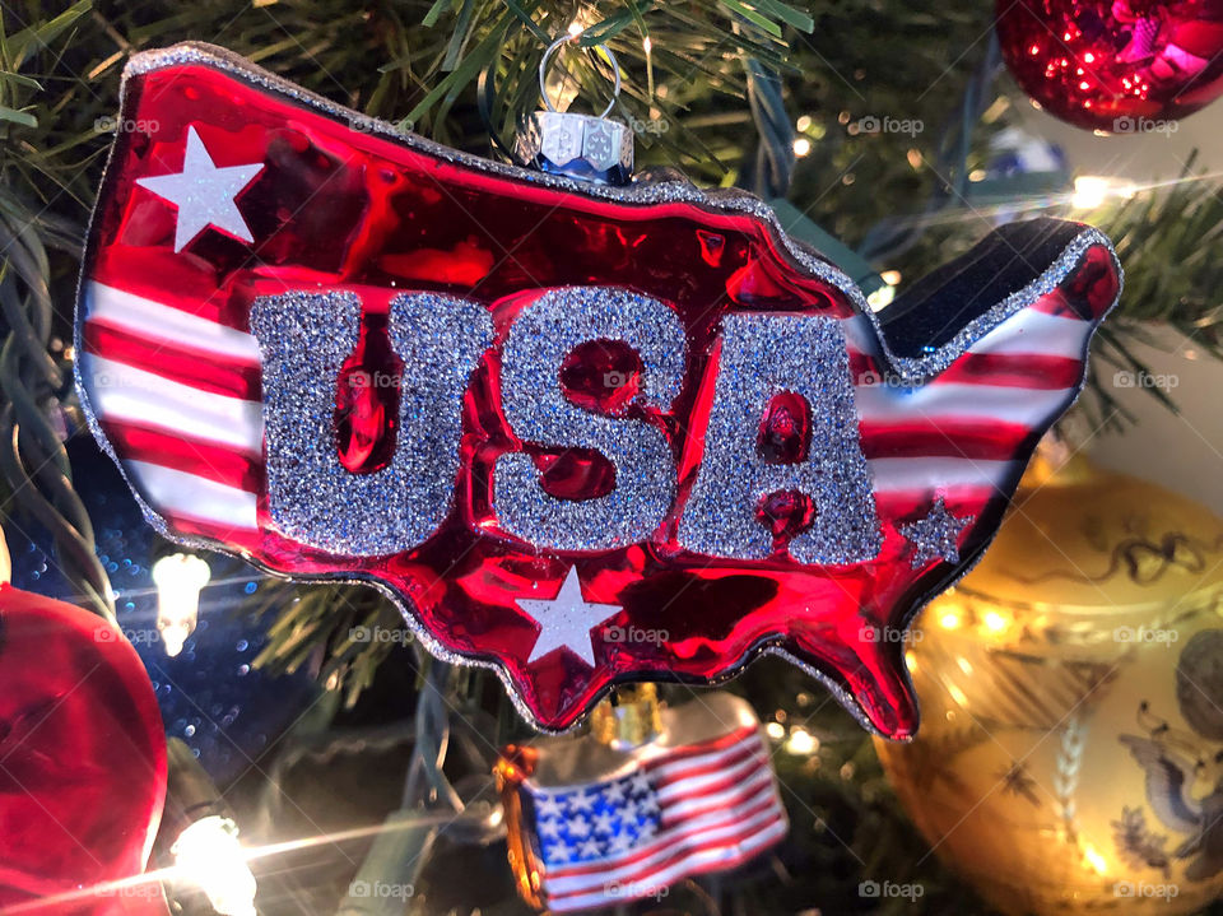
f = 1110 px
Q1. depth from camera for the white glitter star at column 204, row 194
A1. 12.1 centimeters

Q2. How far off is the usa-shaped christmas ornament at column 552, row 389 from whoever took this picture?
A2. 13.4 centimeters

